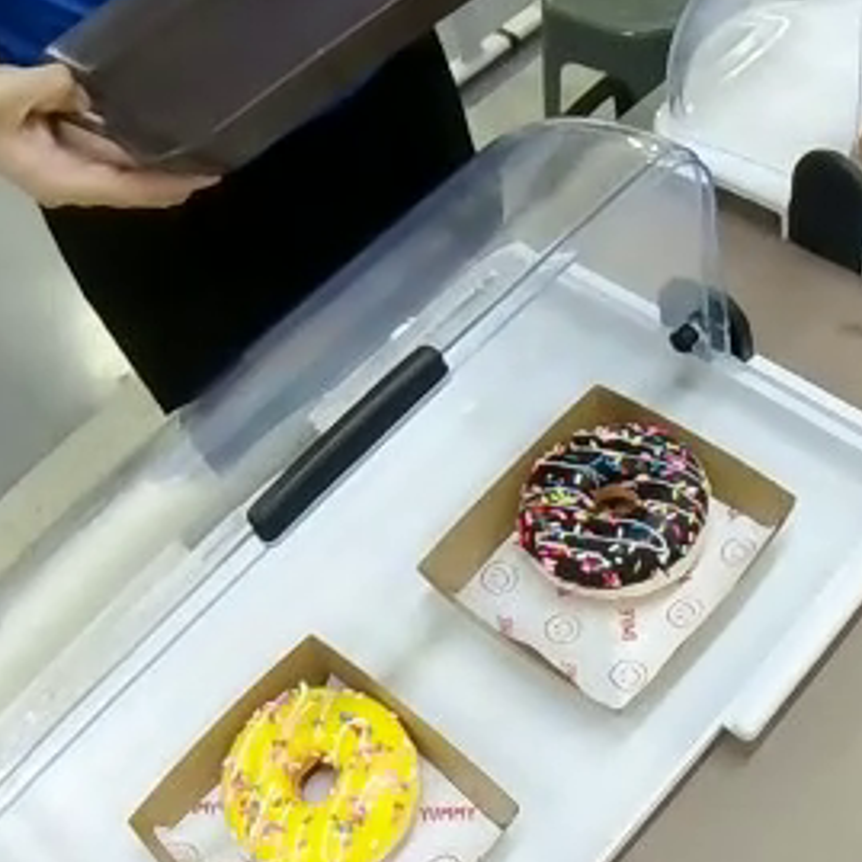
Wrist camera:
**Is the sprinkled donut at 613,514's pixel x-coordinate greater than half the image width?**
Yes

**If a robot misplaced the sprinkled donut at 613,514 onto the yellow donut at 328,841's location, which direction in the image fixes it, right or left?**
Right

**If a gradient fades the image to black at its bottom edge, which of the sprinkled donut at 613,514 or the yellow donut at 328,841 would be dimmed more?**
The yellow donut

